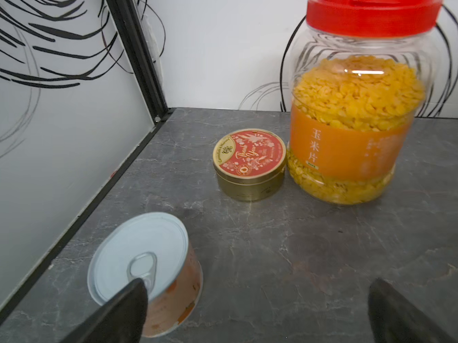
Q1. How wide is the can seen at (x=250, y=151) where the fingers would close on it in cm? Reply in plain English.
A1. Close to 9.0 cm.

